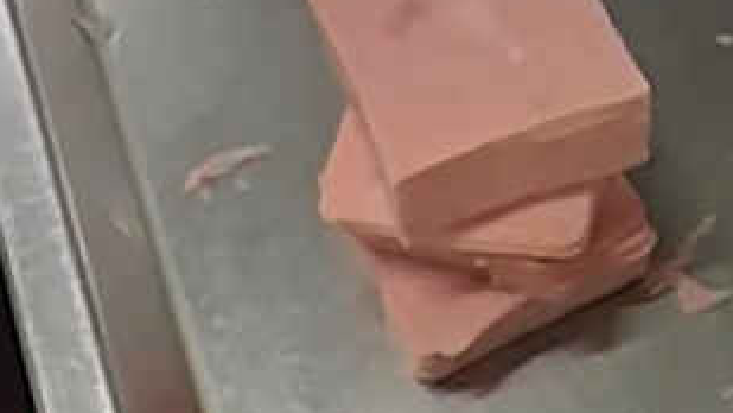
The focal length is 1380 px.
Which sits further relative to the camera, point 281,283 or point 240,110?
point 240,110

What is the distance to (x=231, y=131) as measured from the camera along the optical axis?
1.833 ft

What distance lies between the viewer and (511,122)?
426mm

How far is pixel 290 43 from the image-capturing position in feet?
1.873

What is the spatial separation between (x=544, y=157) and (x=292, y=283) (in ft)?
0.394

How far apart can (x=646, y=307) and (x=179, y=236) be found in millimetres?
179

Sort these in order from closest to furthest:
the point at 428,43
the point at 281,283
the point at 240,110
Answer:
the point at 428,43 → the point at 281,283 → the point at 240,110

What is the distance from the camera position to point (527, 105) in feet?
1.413

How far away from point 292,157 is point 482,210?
0.375 ft

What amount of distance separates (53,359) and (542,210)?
179mm

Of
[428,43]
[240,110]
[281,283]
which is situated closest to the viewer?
[428,43]

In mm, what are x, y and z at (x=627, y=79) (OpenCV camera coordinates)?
(82, -40, 431)

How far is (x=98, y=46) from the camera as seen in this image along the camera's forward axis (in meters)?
0.600

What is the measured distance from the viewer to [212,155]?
0.551m

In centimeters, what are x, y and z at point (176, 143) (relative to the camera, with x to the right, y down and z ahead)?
(-7.8, -2.6, 57.4)

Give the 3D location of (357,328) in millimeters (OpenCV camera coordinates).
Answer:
(-3, 44, 498)

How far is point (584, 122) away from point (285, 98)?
160mm

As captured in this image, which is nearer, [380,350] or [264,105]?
[380,350]

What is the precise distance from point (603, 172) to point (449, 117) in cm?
5.8

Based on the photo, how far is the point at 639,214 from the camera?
477 millimetres

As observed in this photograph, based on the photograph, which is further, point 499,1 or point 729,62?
point 729,62

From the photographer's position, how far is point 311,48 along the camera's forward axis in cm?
56.3

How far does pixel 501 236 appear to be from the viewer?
1.484 feet
